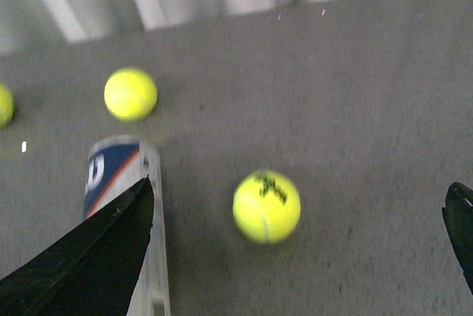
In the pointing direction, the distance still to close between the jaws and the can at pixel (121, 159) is 20.1 cm.
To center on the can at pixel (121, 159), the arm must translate left.
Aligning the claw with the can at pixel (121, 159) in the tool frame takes 15.2 cm to the left and 14.6 cm down.
